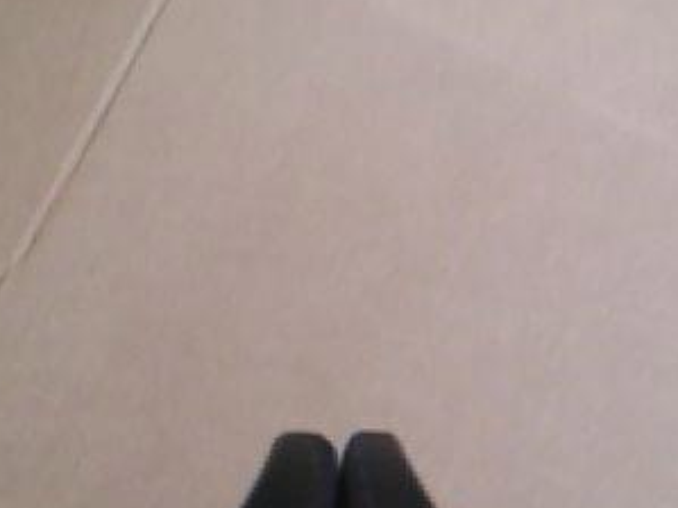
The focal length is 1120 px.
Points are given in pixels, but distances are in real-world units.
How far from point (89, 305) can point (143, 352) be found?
0.067 ft

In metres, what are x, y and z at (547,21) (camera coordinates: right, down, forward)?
(0.061, -0.068, 0.325)

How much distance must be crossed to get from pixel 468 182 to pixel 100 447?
0.127 meters

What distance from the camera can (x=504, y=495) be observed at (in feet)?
1.043

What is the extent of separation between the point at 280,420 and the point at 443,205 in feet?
0.251

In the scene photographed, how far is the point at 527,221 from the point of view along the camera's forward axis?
0.322m

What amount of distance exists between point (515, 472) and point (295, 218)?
0.311ft

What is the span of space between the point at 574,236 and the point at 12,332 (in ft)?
0.529

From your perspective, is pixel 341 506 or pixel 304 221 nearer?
pixel 341 506

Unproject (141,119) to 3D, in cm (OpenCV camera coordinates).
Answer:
(-5.6, -3.8, 31.6)

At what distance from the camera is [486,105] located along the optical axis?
0.323 m

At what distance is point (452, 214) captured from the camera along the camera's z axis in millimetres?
320

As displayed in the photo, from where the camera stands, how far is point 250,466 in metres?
0.314

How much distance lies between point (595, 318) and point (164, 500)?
13.2cm

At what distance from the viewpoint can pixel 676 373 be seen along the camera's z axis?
12.71 inches

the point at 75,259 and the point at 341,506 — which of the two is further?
the point at 75,259

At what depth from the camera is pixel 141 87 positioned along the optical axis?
1.039 ft

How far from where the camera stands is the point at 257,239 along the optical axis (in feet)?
1.040

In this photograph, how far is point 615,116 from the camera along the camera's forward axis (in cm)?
32.5

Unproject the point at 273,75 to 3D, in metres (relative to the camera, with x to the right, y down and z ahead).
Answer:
(-0.019, -0.051, 0.319)
